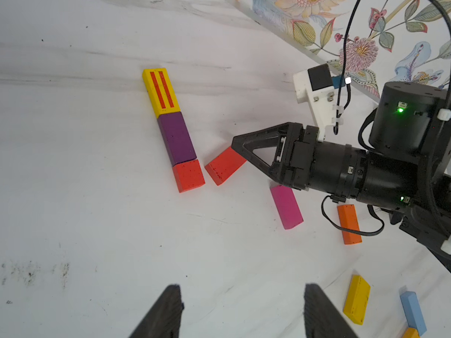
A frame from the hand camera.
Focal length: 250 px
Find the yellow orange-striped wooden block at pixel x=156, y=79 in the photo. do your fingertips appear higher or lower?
lower
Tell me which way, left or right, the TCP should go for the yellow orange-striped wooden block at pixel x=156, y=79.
left
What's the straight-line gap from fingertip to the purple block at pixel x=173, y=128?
23.9 cm
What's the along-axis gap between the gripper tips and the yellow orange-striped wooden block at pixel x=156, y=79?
25.6 cm
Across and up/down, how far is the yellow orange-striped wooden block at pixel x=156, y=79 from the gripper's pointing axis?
left 10.8 cm / up 3.0 cm
